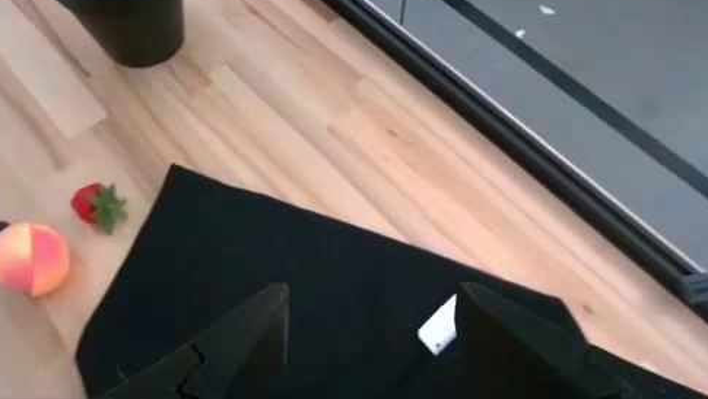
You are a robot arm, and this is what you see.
**Report the depth difference of the point at <424, 29> with respect to the point at <364, 158>. Use m.**
1.277 m.

**distance camera the peach ball located at <29, 260>
Use m.**
0.323 m.

**How far into the scene is the cloth located at <311, 306>, counting from the camera? Use m.**
0.366 m.

**Tell me the distance from the viewpoint to the point at <321, 35>. Use m.**
0.504 m.

**Can you tell how far the point at <406, 123> is from the camera? Use m.**
0.460 m.

**Quick sanity check: the point at <434, 358> more than 0.6 m out from the camera?**
No.

